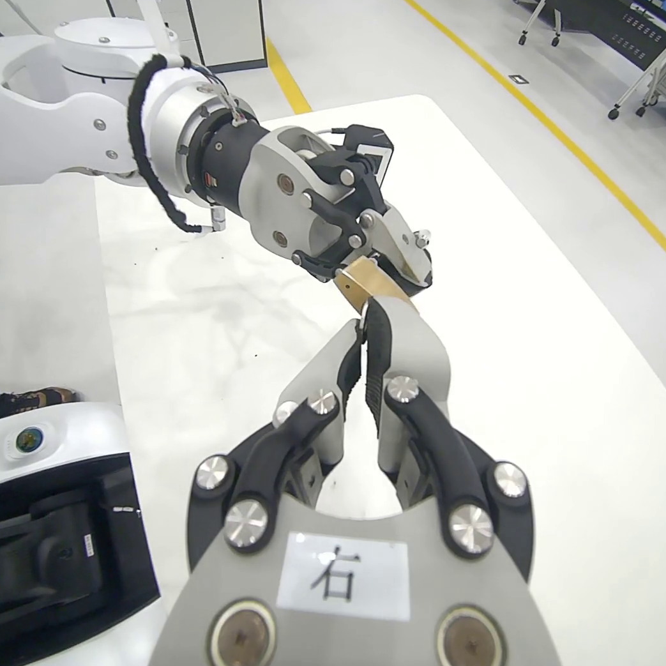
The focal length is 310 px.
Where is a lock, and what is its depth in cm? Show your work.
Location: (363, 283)
Endpoints: (355, 310), (391, 278)
Span in pixels = sqrt((391 - 355)^2 + (310 - 278)^2) = 48 px
Actual span: about 2.5 cm
Depth = focal length * actual span / span in pixels = 310 * 2.5 / 48 = 16.1 cm
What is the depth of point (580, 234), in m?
1.512
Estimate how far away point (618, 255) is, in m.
1.464
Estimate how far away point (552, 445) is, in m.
0.318
